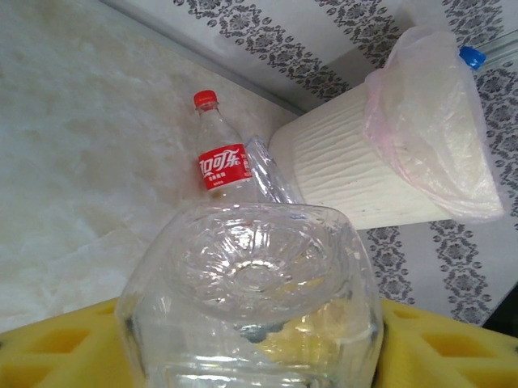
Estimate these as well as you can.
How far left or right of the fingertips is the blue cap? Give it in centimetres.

Something like 25.4 cm to the right.

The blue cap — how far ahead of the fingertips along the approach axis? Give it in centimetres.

I'd say 33.4 cm.

